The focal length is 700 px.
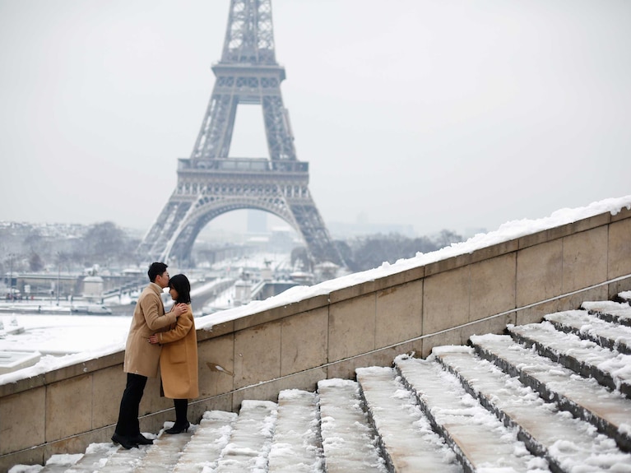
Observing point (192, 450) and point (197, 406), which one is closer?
point (192, 450)

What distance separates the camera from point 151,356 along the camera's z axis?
586cm

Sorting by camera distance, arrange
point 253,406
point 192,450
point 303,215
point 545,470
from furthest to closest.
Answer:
point 303,215 → point 253,406 → point 192,450 → point 545,470

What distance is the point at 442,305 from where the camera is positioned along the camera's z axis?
263 inches

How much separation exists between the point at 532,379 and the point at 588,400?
74 centimetres

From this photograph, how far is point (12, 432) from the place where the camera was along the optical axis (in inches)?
243

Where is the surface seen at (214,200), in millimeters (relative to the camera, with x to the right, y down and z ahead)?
(-9689, -3466, 66838)

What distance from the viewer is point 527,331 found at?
6.34m

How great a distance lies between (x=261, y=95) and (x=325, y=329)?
6706 cm

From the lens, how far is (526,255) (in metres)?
6.86

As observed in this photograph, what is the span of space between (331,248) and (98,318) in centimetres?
3312

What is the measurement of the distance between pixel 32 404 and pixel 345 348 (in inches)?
112

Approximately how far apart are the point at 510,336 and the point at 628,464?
3331 millimetres

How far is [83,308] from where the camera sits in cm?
4532

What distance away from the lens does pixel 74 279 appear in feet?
188

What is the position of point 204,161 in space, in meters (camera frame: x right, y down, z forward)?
(-10.78, -7.27, 67.79)

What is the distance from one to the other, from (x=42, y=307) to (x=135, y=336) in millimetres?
39771

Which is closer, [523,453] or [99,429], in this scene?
[523,453]

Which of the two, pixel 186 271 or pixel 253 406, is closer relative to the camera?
pixel 253 406

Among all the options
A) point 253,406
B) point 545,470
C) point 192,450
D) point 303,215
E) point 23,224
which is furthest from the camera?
point 303,215

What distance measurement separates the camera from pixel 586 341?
5.43 meters

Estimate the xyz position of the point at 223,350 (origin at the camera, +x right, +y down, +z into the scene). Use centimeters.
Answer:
(-84, 104, 639)

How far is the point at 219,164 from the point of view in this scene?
6759cm
